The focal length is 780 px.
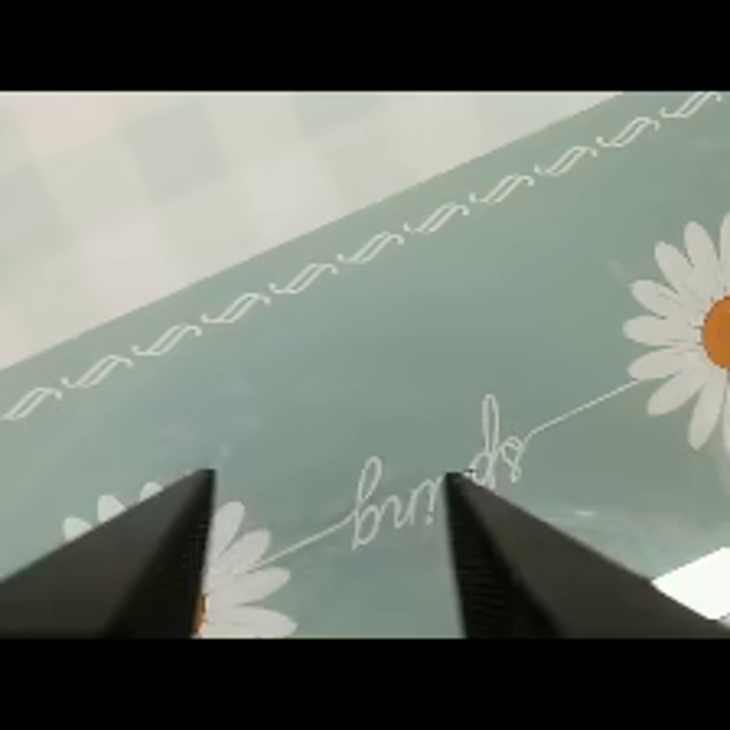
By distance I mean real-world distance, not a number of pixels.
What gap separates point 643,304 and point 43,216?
0.290m

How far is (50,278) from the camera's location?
0.353 metres

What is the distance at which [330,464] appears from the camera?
37.6 cm

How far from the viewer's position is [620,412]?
0.394 metres

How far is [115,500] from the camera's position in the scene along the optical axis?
1.194 ft

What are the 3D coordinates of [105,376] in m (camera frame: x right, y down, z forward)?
(-0.107, -0.001, 0.359)

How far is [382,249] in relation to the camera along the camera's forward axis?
1.222ft

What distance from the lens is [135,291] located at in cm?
35.9

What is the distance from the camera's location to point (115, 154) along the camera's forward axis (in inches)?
13.89

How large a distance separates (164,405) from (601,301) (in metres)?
0.219

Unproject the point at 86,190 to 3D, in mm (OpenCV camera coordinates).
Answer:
(-114, -84, 352)

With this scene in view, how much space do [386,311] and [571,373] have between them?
0.099 metres

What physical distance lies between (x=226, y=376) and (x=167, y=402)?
3.0 cm

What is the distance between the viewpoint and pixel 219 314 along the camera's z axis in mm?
364

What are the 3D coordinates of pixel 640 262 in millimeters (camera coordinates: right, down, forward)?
(150, -57, 390)

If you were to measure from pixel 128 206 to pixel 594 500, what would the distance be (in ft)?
0.877

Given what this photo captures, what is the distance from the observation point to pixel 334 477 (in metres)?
0.376

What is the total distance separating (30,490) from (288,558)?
0.123 m
